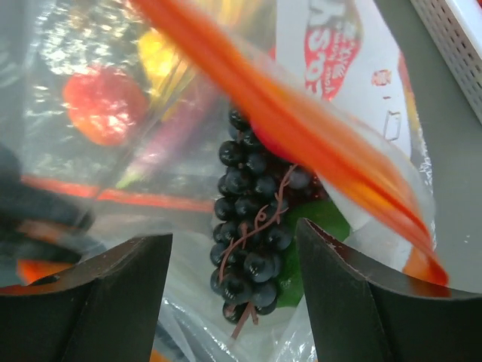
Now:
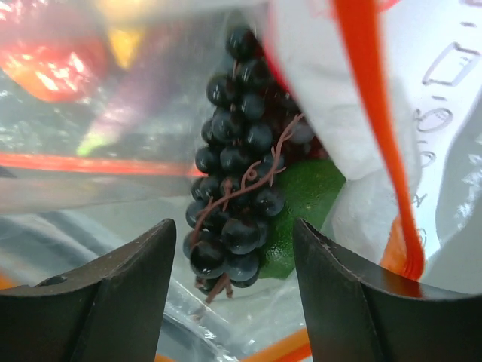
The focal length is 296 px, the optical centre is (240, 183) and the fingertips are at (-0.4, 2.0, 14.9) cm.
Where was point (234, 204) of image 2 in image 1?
[251, 243]
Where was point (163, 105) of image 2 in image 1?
[190, 151]
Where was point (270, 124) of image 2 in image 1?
[273, 176]
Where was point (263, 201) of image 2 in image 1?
[273, 238]
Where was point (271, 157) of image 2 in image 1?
[276, 201]
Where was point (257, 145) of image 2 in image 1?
[264, 193]
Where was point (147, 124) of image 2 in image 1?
[176, 166]
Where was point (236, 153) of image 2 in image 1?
[248, 201]
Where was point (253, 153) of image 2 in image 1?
[261, 200]
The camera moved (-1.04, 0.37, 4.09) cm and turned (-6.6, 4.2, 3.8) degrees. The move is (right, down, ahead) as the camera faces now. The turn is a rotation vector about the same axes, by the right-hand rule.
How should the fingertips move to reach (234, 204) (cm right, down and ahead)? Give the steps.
Same point in image 1: (251, 243)
Lens distortion: small
Corrected for the turn = (251, 243) rotated by (6.6, -4.2, -3.8) degrees = (232, 208)
Shift in y = 208 - 204 = 4 px, too small to triangulate
Depth by eye ≈ 18.6 cm
Right of the camera = (x - centre x) * depth / focal length = (234 - 240) * 18.6 / 296 = -0.4 cm
Down from the camera = (y - centre y) * depth / focal length = (204 - 183) * 18.6 / 296 = 1.3 cm
From the fingertips = (right, down, depth) - fingertips = (-0.4, 1.3, 18.6) - (-0.4, 2.0, 14.9) = (0.0, -0.7, 3.7) cm
If I closed now, would that point be between the fingertips? no
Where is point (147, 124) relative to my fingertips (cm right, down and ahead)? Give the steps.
Same point in image 1: (176, 166)
Lens distortion: small
Corrected for the turn = (176, 166) rotated by (6.6, -4.2, -3.8) degrees = (150, 136)
Shift in y = 136 - 124 = 12 px
Pixels from centre = 136 - 183 = -47 px
Depth = (focal length * move down - pixels from centre * move ahead) / shift = (296 * 0.37 - (-47) * 4.09) / 12 = (109.52 - (-192.23)) / 12 = 301.75 / 12 = 25.1 cm
Right of the camera = (x - centre x) * depth / focal length = (147 - 240) * 25.1 / 296 = -7.9 cm
Down from the camera = (y - centre y) * depth / focal length = (124 - 183) * 25.1 / 296 = -5.0 cm
From the fingertips = (right, down, depth) - fingertips = (-7.9, -5.0, 25.1) - (-0.4, 2.0, 14.9) = (-7.5, -7.0, 10.2) cm
If I closed now, would that point be between the fingertips? no
